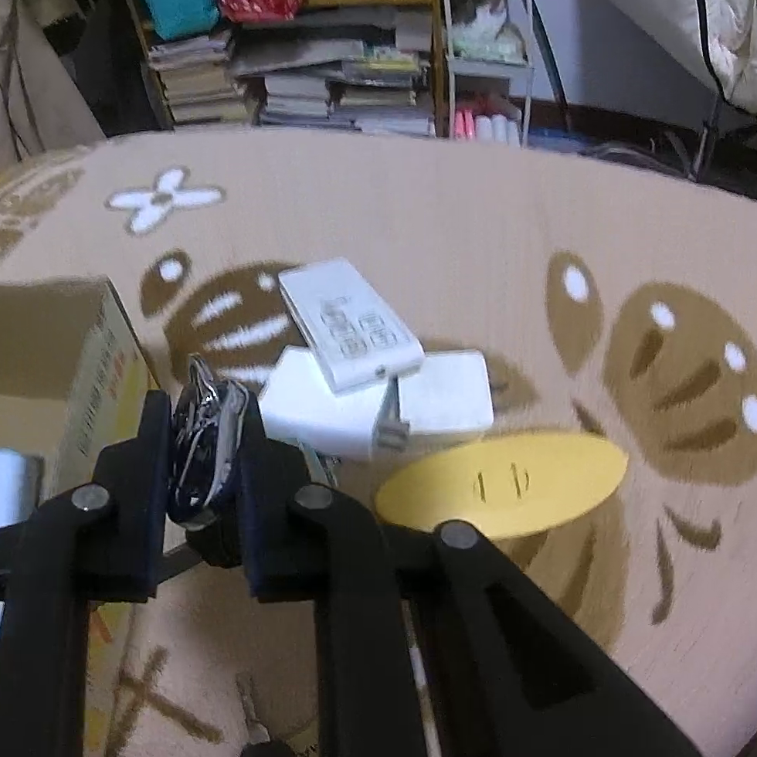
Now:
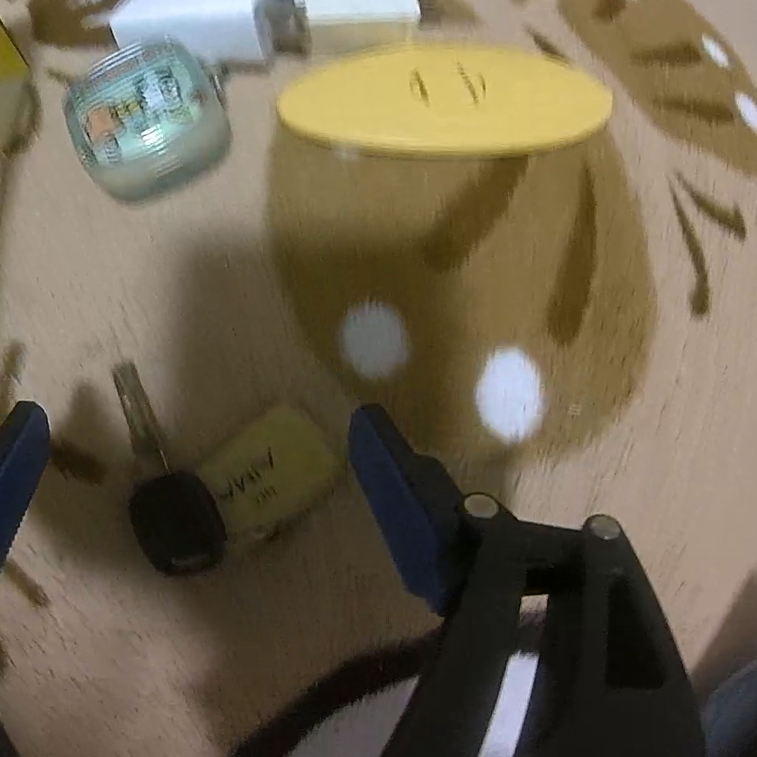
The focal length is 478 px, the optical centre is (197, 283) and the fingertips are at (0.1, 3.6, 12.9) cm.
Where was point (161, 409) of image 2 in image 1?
[267, 702]
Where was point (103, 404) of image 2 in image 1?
[225, 695]
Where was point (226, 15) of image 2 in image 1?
[350, 432]
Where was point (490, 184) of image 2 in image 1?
[518, 554]
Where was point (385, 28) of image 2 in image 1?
[465, 435]
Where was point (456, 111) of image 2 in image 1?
[504, 505]
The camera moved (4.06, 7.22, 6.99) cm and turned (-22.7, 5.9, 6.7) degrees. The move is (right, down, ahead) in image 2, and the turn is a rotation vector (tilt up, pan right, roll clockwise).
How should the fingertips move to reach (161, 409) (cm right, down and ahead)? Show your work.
In image 1: (267, 702)
Lens distortion: too large to triangulate
Depth ≈ 14.0 cm
Right of the camera = (x - centre x) · depth / focal length = (161 - 197) · 14.0 / 478 = -1.1 cm
Down from the camera = (y - centre y) · depth / focal length = (409 - 283) · 14.0 / 478 = 3.7 cm
Offset = (right, down, depth) - fingertips = (-1.1, 3.7, 14.0) - (0.1, 3.6, 12.9) = (-1.2, 0.1, 1.1) cm
Between the fingers? maybe
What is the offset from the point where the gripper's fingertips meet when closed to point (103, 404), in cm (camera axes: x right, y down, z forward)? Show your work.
In image 1: (225, 695)
Lens distortion: too large to triangulate
Depth ≈ 14.5 cm
Right of the camera ≈ -3.0 cm
Down from the camera ≈ 3.8 cm
Offset = (right, down, depth) - fingertips = (-3.0, 3.8, 14.5) - (0.1, 3.6, 12.9) = (-3.1, 0.2, 1.6) cm
Between the fingers? maybe
